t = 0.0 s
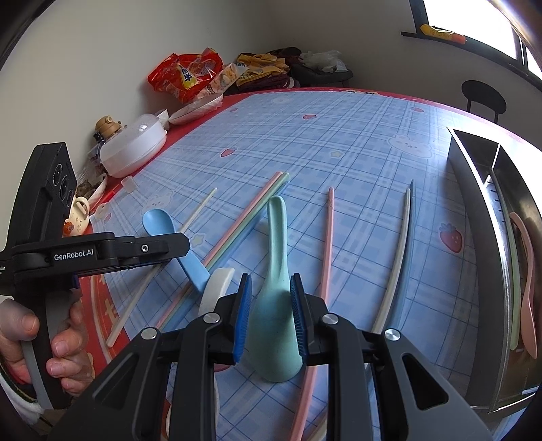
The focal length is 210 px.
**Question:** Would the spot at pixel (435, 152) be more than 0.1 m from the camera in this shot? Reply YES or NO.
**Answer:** YES

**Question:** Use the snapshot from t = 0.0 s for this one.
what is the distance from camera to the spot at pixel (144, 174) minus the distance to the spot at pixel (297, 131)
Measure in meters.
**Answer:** 0.090

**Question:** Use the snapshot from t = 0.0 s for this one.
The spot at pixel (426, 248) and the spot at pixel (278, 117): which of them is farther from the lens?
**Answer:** spot at pixel (278, 117)

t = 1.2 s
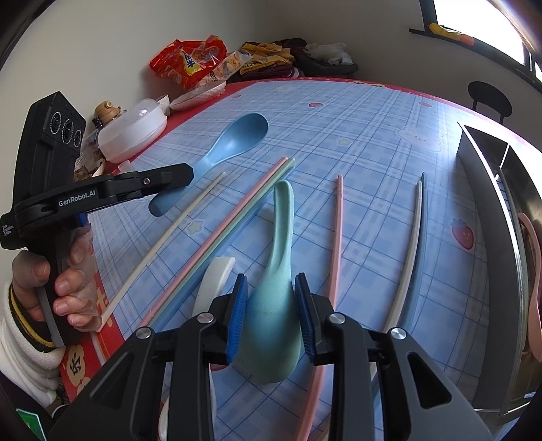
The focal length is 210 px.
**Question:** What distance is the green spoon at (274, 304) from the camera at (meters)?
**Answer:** 0.112

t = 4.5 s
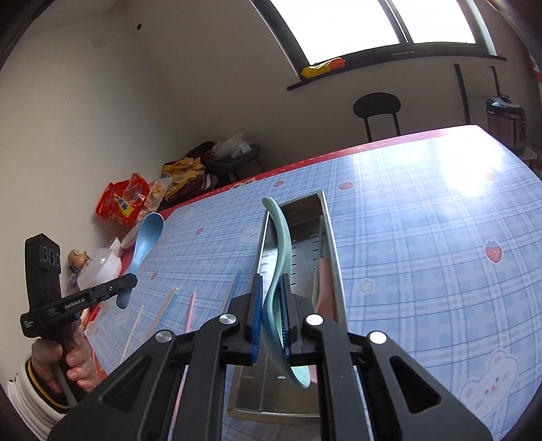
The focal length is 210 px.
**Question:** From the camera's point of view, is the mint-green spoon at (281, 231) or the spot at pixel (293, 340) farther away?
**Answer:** mint-green spoon at (281, 231)

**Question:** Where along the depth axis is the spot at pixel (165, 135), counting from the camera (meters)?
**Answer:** 1.145

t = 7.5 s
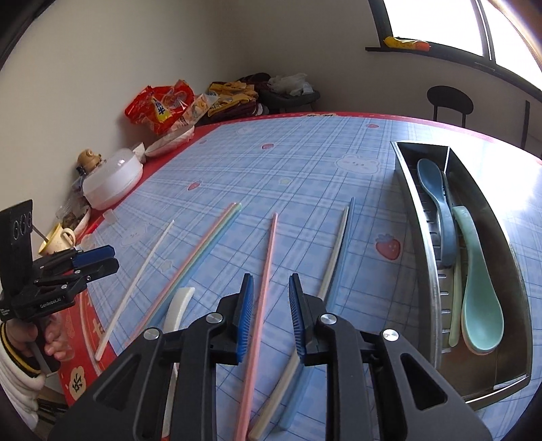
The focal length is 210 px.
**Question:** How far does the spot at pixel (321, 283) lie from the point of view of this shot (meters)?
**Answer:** 0.163

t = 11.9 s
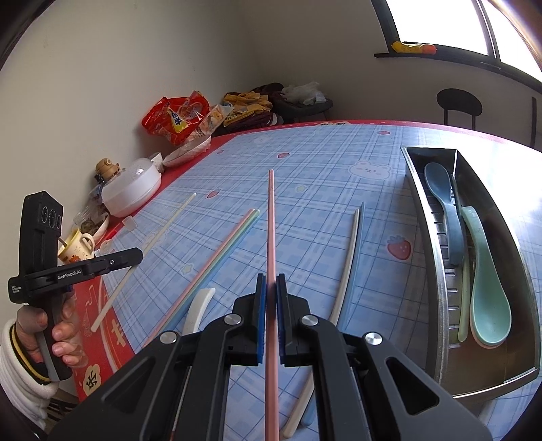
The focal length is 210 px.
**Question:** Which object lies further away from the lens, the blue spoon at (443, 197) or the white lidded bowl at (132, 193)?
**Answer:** white lidded bowl

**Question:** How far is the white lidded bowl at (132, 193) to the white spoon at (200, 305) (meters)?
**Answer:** 0.447

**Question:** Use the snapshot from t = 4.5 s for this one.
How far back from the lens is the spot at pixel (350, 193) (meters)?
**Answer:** 0.328

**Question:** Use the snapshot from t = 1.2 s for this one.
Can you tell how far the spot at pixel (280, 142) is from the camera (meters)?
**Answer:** 0.254

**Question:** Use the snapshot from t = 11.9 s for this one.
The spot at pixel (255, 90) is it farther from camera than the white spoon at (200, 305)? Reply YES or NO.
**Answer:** YES

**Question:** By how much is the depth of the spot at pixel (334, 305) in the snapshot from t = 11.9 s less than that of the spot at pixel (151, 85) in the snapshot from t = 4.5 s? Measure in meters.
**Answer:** 0.879

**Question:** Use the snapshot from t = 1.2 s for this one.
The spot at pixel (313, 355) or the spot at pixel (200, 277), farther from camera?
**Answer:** spot at pixel (200, 277)

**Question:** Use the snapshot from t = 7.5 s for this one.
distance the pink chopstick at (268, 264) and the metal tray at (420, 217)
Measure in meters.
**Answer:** 0.136

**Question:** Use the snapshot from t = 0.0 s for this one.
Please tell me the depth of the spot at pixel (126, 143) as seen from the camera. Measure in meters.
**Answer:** 0.379

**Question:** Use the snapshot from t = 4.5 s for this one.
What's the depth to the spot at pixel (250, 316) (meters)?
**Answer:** 0.083

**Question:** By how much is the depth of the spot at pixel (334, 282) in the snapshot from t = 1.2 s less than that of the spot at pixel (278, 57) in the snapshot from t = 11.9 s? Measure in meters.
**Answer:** 0.880

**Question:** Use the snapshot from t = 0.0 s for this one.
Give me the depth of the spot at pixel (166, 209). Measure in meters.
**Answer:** 0.265

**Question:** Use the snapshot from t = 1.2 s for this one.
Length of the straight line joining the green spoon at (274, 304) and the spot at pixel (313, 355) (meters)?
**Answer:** 0.048

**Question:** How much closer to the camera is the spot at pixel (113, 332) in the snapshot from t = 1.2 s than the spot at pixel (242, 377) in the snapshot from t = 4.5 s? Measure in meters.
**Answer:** 0.039

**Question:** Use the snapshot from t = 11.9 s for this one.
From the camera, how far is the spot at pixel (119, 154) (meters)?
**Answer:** 0.651

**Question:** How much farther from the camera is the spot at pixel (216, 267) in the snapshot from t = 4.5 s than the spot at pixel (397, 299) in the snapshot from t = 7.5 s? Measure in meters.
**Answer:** 0.217

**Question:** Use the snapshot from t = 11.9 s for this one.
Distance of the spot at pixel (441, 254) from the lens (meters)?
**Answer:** 0.105

